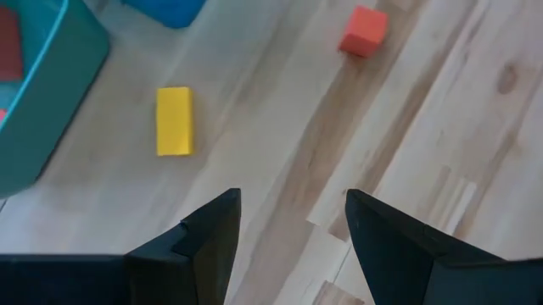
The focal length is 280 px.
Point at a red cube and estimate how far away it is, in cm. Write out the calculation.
Pixel: (365, 31)
Edges: (345, 25), (382, 40)
Apparent span = √((382 - 345)² + (40 - 25)²) = 40 px
Physical span ≈ 3.5 cm
Distance from the camera = focal length × physical span / apparent span = 280 × 3.5 / 40 = 24.5 cm
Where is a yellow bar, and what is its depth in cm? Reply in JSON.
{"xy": [174, 120], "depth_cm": 24.2}
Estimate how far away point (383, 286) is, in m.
0.078
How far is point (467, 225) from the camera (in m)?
0.262
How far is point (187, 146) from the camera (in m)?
0.241
